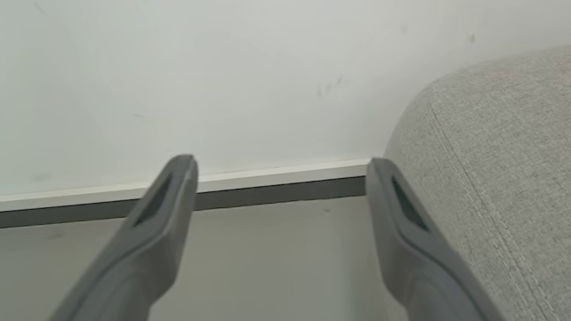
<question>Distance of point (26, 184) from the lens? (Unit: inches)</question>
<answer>28.7 inches</answer>
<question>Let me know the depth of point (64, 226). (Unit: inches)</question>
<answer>30.1 inches</answer>
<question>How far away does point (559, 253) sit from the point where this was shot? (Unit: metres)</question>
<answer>0.198 metres</answer>
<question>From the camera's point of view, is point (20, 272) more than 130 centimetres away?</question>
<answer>no</answer>
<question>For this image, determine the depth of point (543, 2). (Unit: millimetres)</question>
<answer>539 millimetres</answer>
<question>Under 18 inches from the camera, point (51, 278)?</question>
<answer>no</answer>
